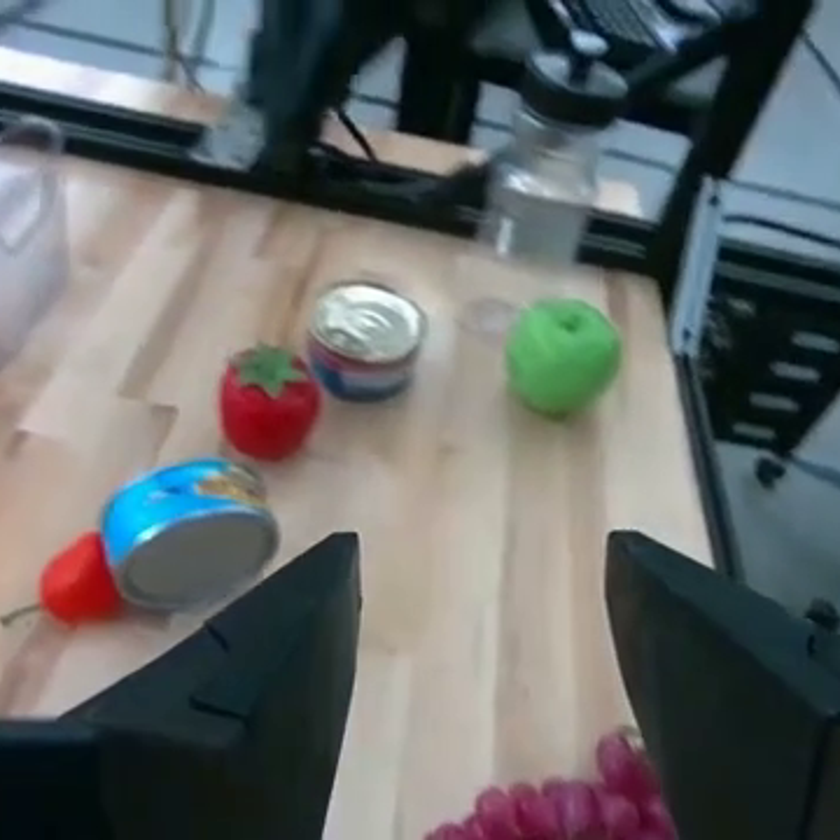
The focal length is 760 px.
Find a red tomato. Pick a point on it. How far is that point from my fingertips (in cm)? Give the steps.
Where the fingertips would meet: pixel (489, 559), depth ≈ 11.0 cm
Red tomato: pixel (269, 400), depth ≈ 44.4 cm
Ahead = object depth - fingertip depth = 44.4 - 11.0 = 33.4 cm
Right of the fingertips ≈ -9.8 cm
Down from the fingertips ≈ -3.5 cm
Straight-line distance = √(ahead² + right² + down²) = √(33.4² + (-9.8)² + (-3.5)²) = 35.0 cm
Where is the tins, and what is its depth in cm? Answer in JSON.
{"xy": [192, 542], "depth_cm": 35.9}
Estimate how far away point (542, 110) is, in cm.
48.2
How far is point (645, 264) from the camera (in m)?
0.712
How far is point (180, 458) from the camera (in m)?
0.473
